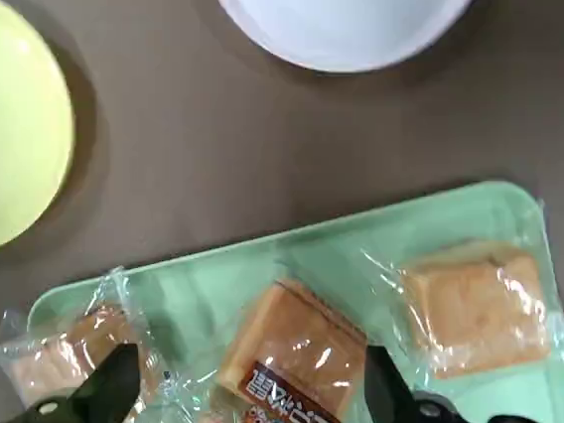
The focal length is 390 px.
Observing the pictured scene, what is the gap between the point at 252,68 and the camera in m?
0.271

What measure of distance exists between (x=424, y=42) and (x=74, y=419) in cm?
26.5

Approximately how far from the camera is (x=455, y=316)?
22.9 centimetres

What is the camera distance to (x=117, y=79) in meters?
0.274

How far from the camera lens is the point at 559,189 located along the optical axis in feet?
0.880

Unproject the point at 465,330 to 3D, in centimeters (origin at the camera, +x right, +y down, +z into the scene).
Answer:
(11.0, 7.1, 22.9)

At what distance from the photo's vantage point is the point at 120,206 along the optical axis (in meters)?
0.280

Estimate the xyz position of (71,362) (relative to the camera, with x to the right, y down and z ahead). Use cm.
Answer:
(-13.9, 10.0, 24.7)

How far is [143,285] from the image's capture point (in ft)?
0.917

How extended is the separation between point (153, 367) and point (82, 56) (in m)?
0.226

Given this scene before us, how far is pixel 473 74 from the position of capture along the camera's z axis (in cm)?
26.6

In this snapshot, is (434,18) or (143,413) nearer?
(434,18)

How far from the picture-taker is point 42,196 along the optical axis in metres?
0.271

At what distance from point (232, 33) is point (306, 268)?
173 millimetres

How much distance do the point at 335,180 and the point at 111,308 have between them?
0.591ft

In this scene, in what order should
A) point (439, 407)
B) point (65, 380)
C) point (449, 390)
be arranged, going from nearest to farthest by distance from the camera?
point (439, 407)
point (65, 380)
point (449, 390)

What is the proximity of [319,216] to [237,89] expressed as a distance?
0.106 metres

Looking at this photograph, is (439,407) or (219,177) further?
(219,177)

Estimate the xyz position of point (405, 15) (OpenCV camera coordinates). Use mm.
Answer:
(82, -130, 260)

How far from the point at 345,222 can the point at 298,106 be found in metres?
0.088

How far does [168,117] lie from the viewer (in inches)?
10.82

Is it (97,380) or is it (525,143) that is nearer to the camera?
(97,380)

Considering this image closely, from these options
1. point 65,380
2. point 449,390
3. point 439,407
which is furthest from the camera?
point 449,390
